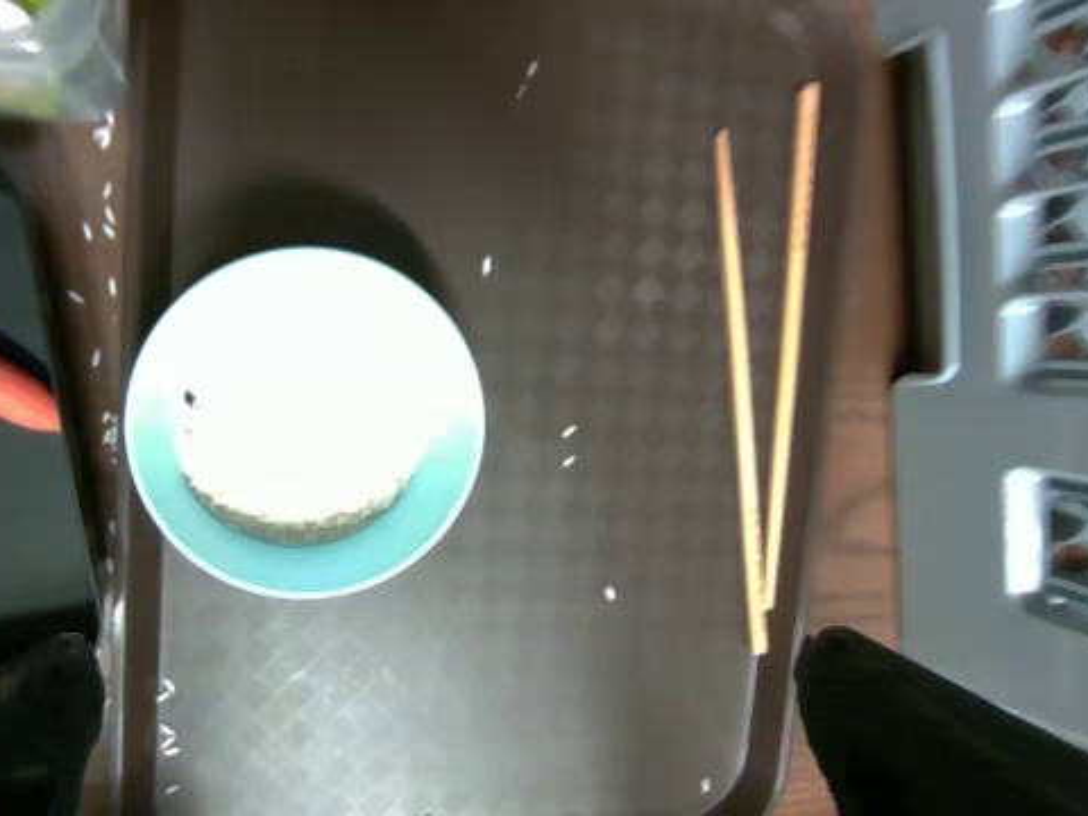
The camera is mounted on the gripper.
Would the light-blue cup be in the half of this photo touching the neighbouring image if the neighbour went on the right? no
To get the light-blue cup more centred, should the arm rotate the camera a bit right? no
